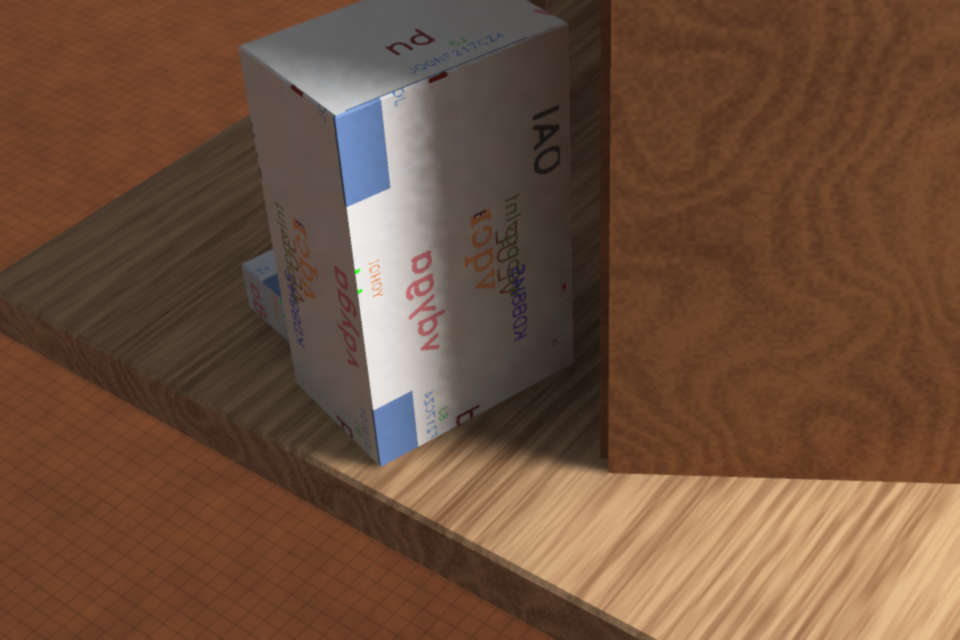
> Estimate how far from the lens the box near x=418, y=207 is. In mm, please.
around 517 mm
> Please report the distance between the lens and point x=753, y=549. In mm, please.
around 532 mm
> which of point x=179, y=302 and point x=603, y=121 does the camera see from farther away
point x=179, y=302
